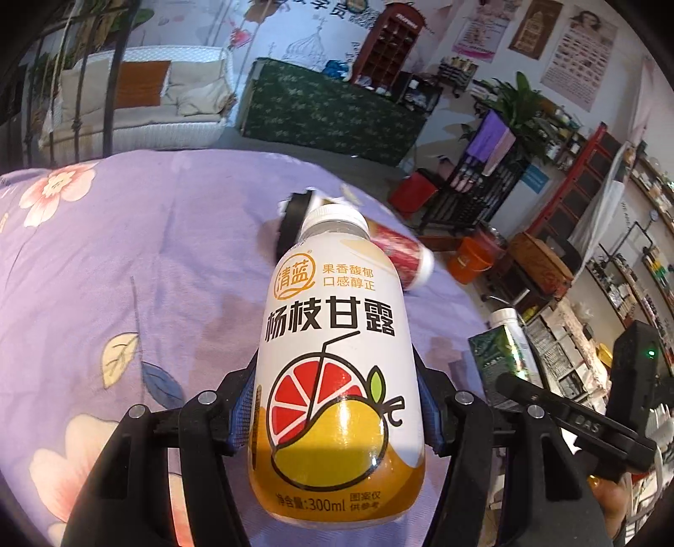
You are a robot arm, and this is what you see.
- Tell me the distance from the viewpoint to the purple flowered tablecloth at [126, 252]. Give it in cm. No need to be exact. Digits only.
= 20
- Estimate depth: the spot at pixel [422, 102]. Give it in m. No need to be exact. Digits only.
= 2.40
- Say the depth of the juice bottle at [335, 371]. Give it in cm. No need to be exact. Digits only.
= 7
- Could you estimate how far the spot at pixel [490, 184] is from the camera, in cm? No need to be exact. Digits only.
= 190
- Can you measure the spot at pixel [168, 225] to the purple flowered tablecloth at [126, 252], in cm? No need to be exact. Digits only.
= 6
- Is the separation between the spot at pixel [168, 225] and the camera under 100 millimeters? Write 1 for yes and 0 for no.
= 0
